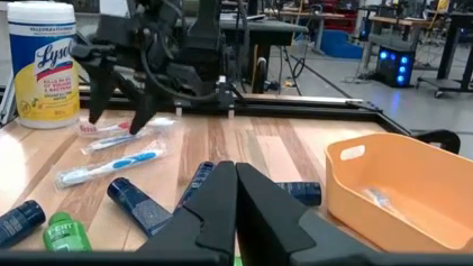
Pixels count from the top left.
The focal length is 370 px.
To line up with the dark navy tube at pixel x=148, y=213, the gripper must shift left.
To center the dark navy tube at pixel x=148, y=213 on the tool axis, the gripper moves 7 centimeters to the left and 18 centimeters down.
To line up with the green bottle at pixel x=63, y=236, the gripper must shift left.
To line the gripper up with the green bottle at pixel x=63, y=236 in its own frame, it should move 14 centimeters to the left and 17 centimeters down.
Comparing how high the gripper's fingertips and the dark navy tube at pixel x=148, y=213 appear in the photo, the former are higher.
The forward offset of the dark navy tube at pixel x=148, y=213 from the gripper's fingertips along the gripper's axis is 23 centimeters.
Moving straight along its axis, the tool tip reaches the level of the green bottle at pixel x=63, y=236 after 18 centimeters.
